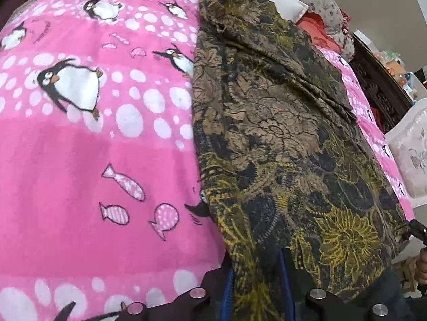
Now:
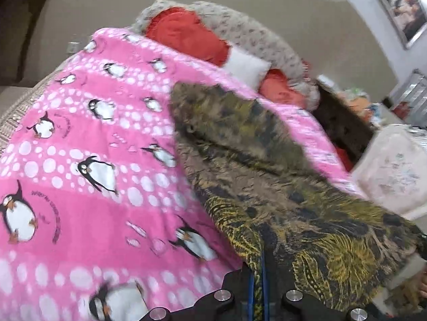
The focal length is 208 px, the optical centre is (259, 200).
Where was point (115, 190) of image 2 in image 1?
[93, 110]
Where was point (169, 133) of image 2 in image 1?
[197, 42]
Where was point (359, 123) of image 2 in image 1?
[392, 86]
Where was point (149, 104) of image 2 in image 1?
[171, 10]
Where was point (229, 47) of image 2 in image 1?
out of view
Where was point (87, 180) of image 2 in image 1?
[47, 94]
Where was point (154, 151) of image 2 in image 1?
[172, 57]
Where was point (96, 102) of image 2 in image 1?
[96, 2]
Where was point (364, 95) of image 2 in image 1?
[400, 61]
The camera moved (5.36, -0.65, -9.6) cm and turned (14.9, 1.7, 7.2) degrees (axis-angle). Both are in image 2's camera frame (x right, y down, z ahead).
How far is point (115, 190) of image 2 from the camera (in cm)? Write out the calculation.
Same point in image 1: (93, 110)
Lens distortion: too large to triangulate
Depth ≈ 18.2 cm
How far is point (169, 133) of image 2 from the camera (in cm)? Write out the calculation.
Same point in image 1: (197, 42)
Lens distortion: too large to triangulate
Depth ≈ 30.8 cm
